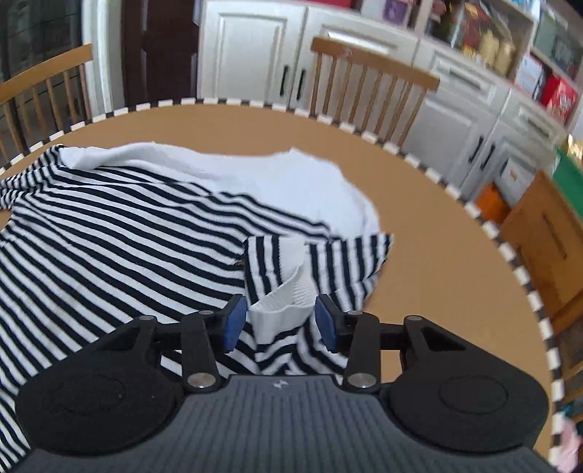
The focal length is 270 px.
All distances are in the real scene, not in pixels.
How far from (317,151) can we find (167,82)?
1.773 meters

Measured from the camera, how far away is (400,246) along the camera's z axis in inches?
11.62

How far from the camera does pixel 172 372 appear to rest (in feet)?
0.505

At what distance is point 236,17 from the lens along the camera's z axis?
0.853 m

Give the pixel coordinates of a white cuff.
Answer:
(281, 306)

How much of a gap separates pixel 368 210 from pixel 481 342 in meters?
0.206

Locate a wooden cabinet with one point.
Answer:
[543, 237]

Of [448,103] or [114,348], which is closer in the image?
[114,348]

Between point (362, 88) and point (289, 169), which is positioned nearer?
point (289, 169)

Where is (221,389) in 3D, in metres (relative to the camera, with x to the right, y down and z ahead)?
(-0.014, 0.035, 0.053)

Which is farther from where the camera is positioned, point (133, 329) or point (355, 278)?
point (355, 278)

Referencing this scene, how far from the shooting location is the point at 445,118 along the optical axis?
0.907 metres

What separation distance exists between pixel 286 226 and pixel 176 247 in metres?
0.114

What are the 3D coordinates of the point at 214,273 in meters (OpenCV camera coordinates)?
(-0.059, 0.032, 0.232)

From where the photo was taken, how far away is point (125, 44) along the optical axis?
4.492ft

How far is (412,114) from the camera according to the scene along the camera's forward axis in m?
0.877

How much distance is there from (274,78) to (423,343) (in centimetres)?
119.7

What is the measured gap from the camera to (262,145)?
39.6 centimetres

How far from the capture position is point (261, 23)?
33.78 inches

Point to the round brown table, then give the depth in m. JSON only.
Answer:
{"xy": [430, 233], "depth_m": 0.322}
